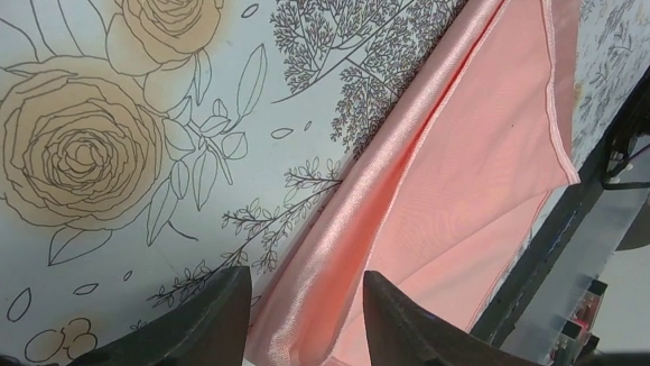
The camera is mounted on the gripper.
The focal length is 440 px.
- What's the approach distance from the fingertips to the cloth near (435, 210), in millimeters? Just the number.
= 75
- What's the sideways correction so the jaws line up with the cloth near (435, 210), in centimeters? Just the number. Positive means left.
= -6.9
